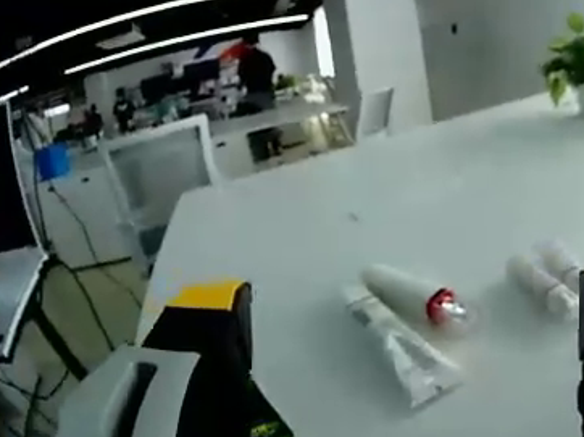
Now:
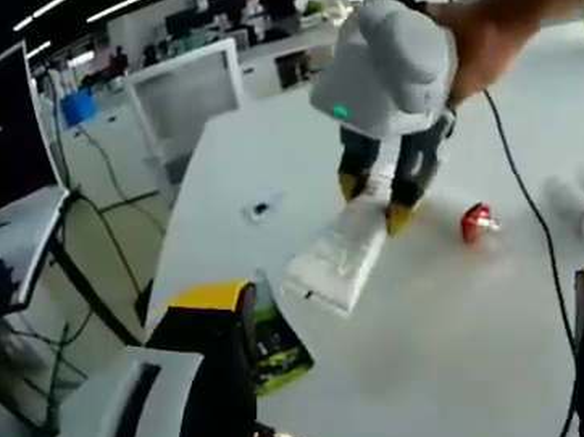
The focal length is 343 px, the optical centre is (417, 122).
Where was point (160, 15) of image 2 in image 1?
[136, 77]
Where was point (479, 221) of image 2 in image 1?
[444, 305]
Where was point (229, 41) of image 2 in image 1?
[202, 117]
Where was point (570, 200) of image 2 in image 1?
[533, 278]
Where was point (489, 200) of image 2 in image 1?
[452, 285]
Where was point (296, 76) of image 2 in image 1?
[268, 151]
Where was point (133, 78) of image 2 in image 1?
[107, 144]
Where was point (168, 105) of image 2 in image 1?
[142, 173]
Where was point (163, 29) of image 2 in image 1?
[138, 92]
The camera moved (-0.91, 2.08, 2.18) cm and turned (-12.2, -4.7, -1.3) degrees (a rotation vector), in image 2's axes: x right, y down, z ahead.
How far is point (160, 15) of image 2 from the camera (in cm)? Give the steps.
Match in image 1: (136, 77)
Lens distortion: too large to triangulate
Estimated depth ≈ 446.2 cm
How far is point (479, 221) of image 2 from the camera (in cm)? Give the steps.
Match in image 1: (444, 305)
Lens distortion: too large to triangulate
Estimated depth ≈ 35.2 cm
